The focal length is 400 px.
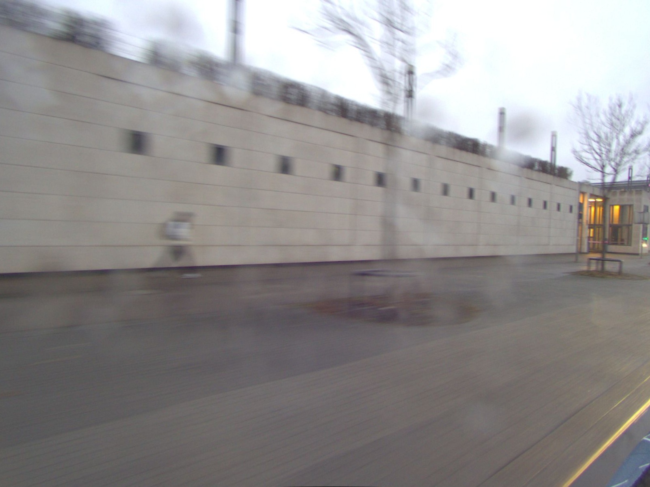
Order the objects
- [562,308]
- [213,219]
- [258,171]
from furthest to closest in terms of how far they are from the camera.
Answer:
1. [258,171]
2. [213,219]
3. [562,308]

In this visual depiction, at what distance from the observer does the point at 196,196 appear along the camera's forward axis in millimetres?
12044

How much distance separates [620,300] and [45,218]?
13.7m

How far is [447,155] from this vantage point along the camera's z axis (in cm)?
1979

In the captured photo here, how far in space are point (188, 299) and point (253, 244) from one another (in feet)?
19.4

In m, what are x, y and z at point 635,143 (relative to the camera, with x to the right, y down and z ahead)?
(11.16, -3.45, 14.26)

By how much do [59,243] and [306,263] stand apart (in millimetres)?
7482

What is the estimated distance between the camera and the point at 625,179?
605 inches

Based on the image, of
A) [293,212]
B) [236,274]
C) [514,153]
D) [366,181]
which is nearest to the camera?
[236,274]

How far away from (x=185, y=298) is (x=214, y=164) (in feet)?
19.4

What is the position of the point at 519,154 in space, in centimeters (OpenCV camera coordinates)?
(1266, -557, 2593)

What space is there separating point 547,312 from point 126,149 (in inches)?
419

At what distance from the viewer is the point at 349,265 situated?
48.1 feet

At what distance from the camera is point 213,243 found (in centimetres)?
1247

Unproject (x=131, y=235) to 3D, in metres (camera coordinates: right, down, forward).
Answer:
(-5.23, -0.21, 10.99)

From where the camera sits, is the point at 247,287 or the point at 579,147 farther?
the point at 579,147

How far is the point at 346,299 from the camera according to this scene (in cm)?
796

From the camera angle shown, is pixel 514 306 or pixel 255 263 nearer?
pixel 514 306

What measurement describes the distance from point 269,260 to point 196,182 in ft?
11.4

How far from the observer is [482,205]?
72.5 feet

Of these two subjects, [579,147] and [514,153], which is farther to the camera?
[514,153]

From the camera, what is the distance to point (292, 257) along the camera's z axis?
46.9 ft

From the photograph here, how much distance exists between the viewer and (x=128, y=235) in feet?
35.9
